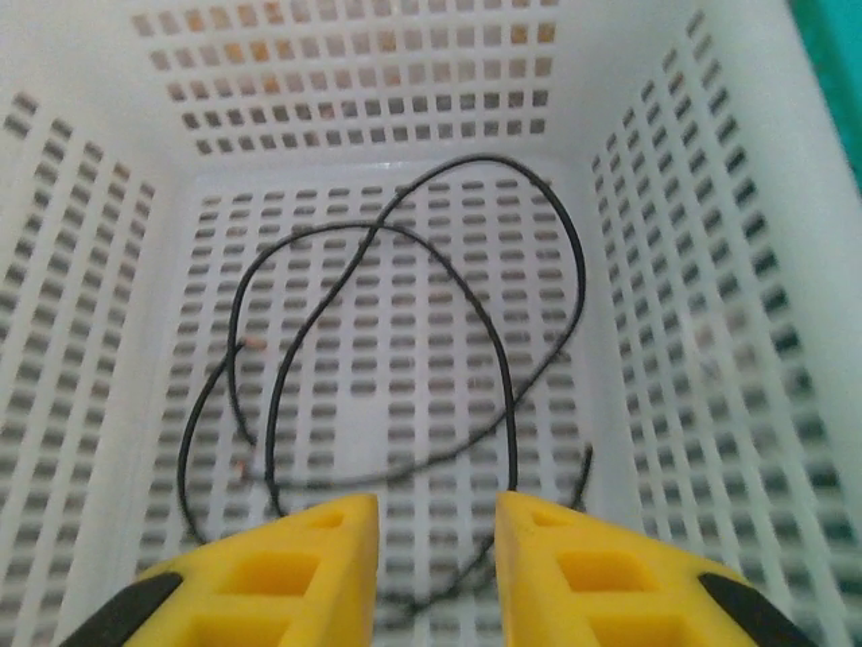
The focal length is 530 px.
**If a curtain were drawn across the photo starting from the left edge, would the teal basket near [830, 23] be hidden before the centre is?**
No

**If the camera wanted to lean toward the teal basket near [830, 23], which way would it lean, left or right?**
Right

**To put the white slotted plastic basket near [175, 134] at the image centre by sliding the object itself, should it move left or right?**
Right

